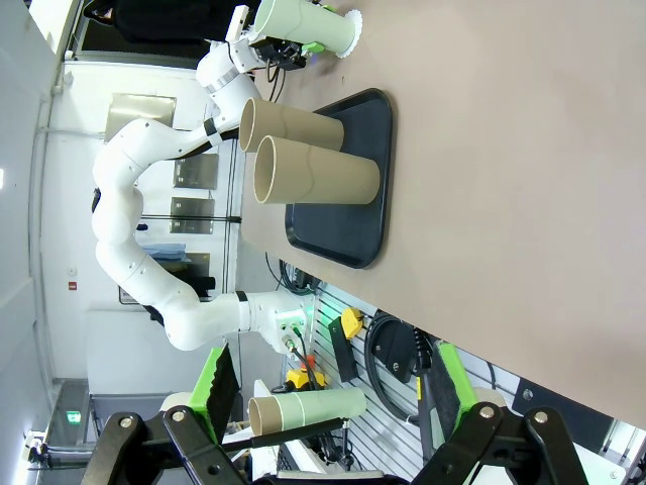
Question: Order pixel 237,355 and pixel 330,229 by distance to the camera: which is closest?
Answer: pixel 330,229

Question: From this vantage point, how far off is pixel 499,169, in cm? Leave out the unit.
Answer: 32.3

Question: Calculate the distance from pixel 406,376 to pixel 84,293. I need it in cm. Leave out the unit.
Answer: 420.4

